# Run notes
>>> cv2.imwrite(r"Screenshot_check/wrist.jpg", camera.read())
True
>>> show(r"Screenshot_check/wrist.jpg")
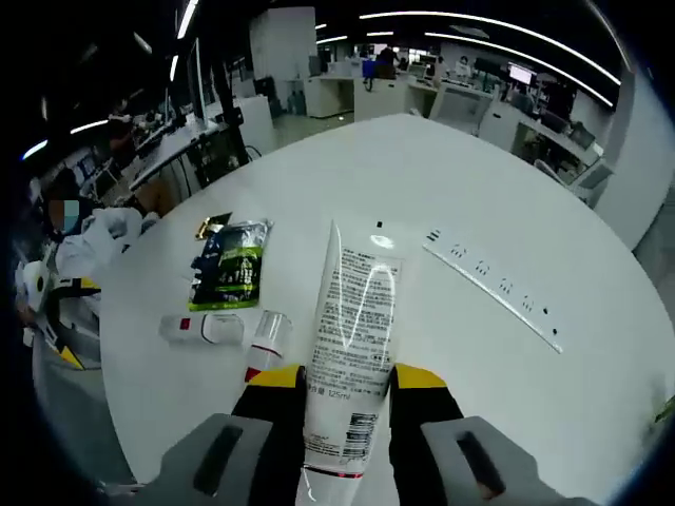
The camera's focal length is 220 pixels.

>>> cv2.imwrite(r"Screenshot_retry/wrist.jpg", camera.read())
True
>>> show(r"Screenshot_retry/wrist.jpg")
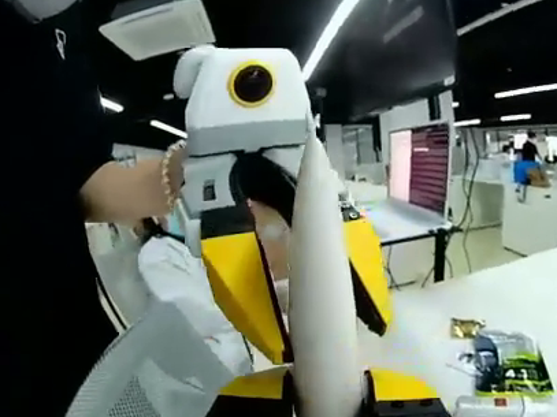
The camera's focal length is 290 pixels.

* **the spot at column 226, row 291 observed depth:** 10 centimetres
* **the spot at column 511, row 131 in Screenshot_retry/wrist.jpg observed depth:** 401 centimetres
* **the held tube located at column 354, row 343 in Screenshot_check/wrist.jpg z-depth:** 10 centimetres
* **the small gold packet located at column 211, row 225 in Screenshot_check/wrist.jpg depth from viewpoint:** 35 centimetres
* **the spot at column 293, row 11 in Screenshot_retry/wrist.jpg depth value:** 261 centimetres
